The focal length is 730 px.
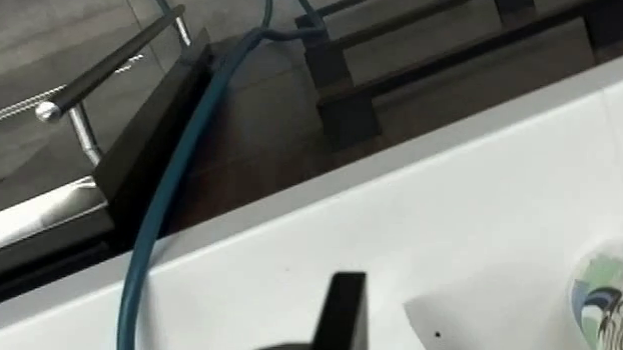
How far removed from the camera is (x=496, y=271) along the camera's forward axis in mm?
386

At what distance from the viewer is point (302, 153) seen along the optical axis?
499 mm

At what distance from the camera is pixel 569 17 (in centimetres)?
47.6

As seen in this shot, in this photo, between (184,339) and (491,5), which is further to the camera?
(491,5)

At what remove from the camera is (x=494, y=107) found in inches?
15.54

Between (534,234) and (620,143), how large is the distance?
66mm

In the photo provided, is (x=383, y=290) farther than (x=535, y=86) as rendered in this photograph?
No

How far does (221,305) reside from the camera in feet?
1.262

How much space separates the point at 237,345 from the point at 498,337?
14.3 cm

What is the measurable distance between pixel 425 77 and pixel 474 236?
0.467ft

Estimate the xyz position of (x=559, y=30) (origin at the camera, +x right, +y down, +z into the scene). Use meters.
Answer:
(0.167, -0.098, 0.485)

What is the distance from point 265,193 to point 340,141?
0.216 feet

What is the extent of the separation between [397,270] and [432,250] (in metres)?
0.021

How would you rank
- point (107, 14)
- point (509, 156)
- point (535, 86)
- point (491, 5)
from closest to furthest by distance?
point (509, 156) → point (535, 86) → point (491, 5) → point (107, 14)

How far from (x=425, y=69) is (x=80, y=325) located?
0.252 m

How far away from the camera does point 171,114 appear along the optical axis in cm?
67.1

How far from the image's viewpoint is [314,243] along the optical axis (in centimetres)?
37.6

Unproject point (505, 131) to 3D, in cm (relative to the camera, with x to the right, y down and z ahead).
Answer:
(9.8, -2.2, 36.3)

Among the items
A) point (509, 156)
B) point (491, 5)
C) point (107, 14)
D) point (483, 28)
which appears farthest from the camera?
point (107, 14)

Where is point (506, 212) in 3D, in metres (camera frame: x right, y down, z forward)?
(0.102, 0.019, 0.376)

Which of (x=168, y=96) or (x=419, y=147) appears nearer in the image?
(x=419, y=147)

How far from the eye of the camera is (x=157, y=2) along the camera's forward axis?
121.1 centimetres

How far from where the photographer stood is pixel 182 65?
32.88 inches
